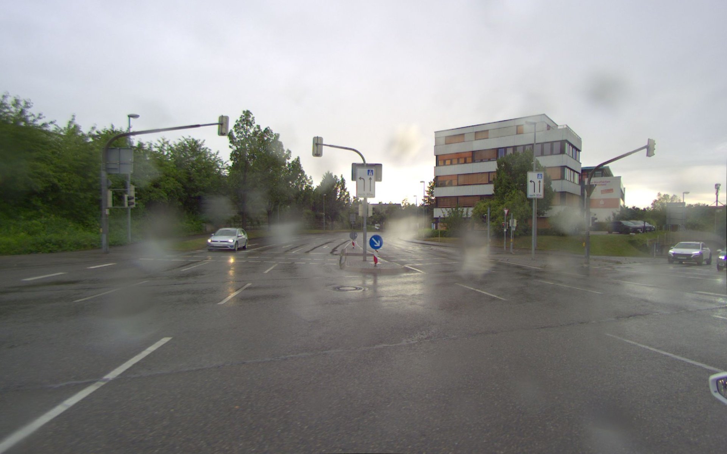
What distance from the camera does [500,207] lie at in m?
38.5

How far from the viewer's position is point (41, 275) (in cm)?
1085

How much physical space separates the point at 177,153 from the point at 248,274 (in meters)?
30.7

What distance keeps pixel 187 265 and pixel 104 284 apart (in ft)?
14.2

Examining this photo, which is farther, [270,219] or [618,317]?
[270,219]

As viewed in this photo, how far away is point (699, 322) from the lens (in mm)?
6536

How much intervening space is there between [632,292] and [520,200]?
34.7 meters

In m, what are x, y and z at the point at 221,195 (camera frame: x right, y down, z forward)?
(-14.52, -3.34, 37.30)

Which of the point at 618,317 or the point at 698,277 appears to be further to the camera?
the point at 698,277

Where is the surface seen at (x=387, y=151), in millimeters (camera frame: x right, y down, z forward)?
(1073, -3824, 19059)

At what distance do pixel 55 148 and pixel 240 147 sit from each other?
14.6 m

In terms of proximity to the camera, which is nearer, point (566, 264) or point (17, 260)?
point (17, 260)

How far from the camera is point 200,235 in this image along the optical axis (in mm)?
30776

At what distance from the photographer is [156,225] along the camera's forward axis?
1148 inches

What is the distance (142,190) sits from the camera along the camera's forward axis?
30.5 m

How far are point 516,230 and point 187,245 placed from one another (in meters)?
33.3

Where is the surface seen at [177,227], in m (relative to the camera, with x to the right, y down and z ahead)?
(-16.14, -0.14, 31.94)

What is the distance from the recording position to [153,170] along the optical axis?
33999mm

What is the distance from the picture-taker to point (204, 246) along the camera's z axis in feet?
82.4

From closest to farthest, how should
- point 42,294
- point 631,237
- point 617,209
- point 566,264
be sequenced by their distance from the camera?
point 42,294
point 566,264
point 631,237
point 617,209

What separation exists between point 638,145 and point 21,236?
1207 inches

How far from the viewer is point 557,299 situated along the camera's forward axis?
888 cm

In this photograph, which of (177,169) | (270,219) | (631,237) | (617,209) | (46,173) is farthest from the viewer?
(617,209)
